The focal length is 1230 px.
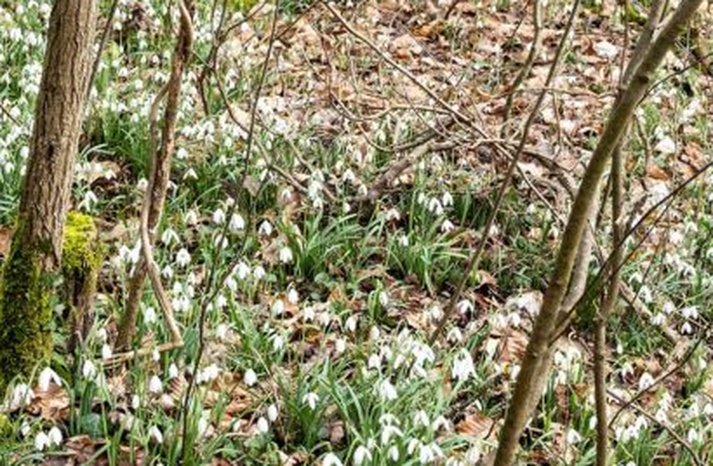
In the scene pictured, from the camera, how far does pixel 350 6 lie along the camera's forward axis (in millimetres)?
7488

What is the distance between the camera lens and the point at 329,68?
5655 mm

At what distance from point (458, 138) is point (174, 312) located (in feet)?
5.34

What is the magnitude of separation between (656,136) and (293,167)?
1904 mm

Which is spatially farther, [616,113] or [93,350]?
[93,350]

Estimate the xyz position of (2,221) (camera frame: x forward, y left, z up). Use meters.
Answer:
(5.20, 1.45, 0.06)

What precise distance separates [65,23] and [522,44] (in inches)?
157

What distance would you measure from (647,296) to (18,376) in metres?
2.42

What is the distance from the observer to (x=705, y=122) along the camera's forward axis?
6146 millimetres

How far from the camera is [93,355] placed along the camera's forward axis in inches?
164

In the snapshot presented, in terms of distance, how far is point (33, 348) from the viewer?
157 inches

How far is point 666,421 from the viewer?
4.08 meters

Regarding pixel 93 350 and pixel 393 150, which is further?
pixel 393 150

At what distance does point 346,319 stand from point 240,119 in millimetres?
1585

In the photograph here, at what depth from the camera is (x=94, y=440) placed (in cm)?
397

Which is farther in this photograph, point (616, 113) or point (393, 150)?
point (393, 150)

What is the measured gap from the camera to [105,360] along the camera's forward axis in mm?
4079

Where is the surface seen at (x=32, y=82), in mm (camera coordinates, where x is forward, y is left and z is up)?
(6222, 1618, 759)

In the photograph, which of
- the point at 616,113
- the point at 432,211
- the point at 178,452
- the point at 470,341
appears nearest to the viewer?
the point at 616,113

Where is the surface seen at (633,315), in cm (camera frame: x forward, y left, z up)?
(484, -109, -32)

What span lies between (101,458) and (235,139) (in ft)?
6.55

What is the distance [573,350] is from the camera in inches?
177

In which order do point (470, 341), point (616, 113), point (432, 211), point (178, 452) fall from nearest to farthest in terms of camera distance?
point (616, 113)
point (178, 452)
point (470, 341)
point (432, 211)
